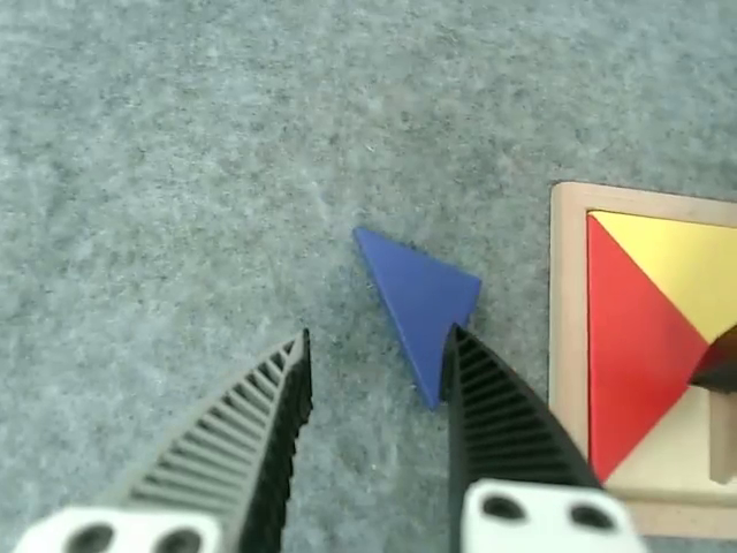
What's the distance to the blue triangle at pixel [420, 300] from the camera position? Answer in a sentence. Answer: The camera is 17.6 centimeters from the blue triangle at pixel [420, 300].
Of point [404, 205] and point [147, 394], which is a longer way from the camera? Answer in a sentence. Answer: That's point [404, 205].
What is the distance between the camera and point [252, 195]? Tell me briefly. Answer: 18.7 centimeters from the camera.
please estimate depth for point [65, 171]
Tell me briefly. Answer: Estimated at 17.9 centimeters.
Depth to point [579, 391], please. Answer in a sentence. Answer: Its depth is about 18.0 centimeters.
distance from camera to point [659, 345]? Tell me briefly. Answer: About 18.5 centimeters.
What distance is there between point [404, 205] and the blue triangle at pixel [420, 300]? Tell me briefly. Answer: Around 3.9 centimeters, point to point.
